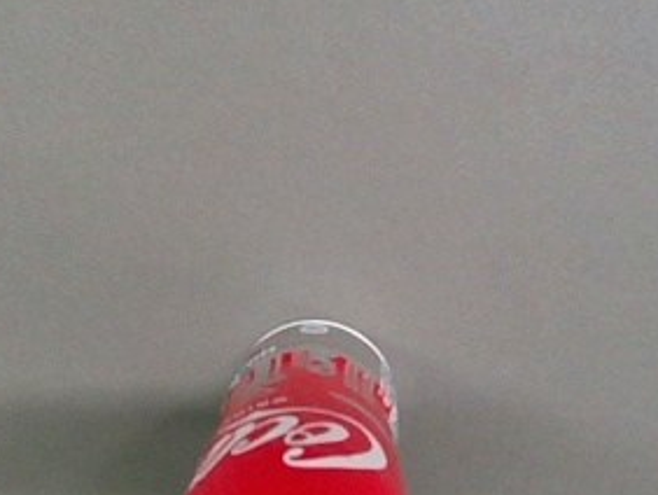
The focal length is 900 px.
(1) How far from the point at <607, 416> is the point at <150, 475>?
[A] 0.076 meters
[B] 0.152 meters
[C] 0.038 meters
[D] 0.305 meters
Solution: [B] 0.152 meters
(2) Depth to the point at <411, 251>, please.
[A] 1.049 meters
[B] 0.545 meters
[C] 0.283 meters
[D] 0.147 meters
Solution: [C] 0.283 meters
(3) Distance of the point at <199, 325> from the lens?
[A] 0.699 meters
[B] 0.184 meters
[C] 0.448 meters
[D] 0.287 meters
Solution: [D] 0.287 meters
